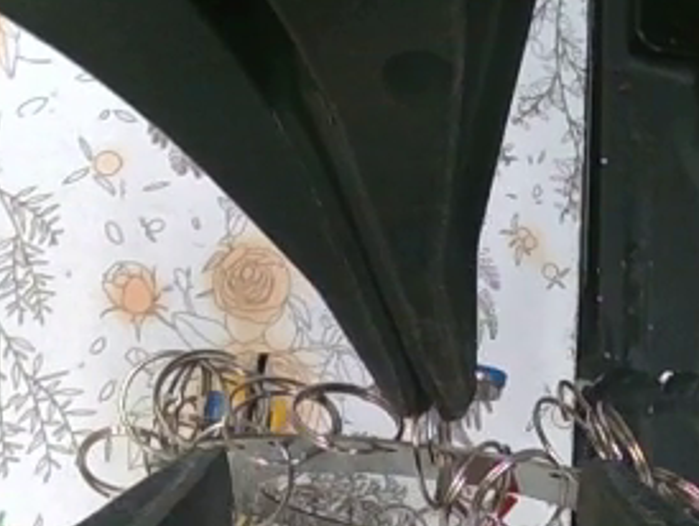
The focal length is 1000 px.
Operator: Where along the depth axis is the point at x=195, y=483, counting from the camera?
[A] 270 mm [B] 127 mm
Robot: [B]
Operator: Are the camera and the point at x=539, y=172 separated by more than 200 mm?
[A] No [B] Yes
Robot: [B]
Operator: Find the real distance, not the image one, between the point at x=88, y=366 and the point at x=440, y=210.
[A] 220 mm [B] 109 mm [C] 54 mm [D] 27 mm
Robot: [A]
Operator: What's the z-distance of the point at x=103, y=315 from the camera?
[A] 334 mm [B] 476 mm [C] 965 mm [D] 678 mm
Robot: [A]
